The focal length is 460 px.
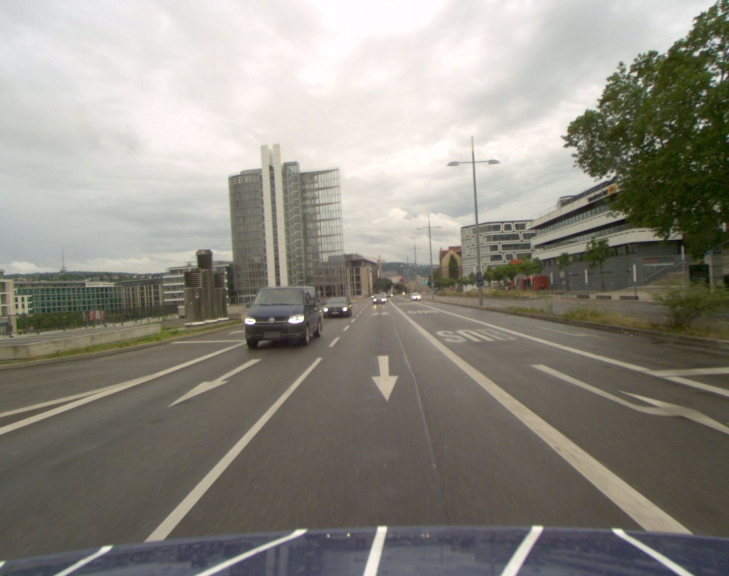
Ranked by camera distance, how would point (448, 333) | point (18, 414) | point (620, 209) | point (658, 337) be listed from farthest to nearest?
1. point (620, 209)
2. point (448, 333)
3. point (658, 337)
4. point (18, 414)

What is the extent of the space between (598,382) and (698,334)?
17.5 feet

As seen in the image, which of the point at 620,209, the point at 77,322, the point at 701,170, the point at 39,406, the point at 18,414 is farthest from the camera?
the point at 620,209

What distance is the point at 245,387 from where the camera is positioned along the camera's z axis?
8.71m

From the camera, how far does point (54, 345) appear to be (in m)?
14.1

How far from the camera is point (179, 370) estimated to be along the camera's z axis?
1119 cm

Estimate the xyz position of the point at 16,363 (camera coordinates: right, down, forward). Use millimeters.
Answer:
(-9501, 2073, 12993)

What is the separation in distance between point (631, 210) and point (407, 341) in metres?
21.1

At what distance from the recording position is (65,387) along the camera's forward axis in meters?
9.64

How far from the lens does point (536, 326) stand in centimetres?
2244

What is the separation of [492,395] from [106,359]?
11.5m

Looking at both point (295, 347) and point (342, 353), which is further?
point (295, 347)

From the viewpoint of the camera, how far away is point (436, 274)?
78502 millimetres

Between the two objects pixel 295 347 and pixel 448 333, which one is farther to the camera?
pixel 448 333

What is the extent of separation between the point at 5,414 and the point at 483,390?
8029 millimetres

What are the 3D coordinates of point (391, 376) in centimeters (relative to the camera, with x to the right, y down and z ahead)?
(67, 209, 1077)

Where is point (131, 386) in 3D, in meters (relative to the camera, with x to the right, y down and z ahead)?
(-4.68, 2.00, 9.45)

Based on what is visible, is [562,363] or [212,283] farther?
[212,283]

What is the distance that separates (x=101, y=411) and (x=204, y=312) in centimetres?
1713

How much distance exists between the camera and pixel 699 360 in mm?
10507

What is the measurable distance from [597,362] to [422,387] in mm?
4988

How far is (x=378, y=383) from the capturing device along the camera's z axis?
31.9ft

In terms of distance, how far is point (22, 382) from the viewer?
1049cm
